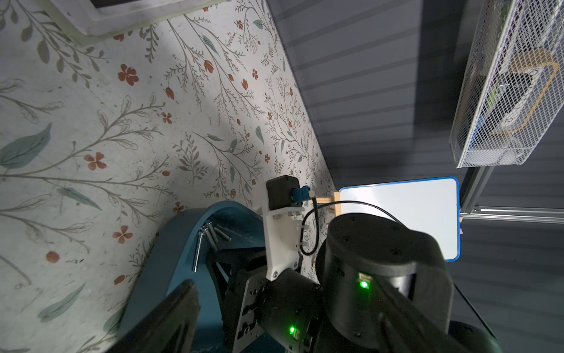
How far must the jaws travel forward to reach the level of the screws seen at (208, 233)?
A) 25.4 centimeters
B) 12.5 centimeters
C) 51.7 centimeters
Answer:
B
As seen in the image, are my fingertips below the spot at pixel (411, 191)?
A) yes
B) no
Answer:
A
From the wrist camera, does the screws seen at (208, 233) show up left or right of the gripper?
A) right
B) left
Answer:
B
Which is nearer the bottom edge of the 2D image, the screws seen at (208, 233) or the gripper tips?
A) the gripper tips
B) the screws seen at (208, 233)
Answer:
A
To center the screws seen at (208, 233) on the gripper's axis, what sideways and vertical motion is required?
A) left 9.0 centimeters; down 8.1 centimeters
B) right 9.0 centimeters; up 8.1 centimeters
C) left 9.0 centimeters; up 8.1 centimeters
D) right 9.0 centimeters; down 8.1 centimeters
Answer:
A
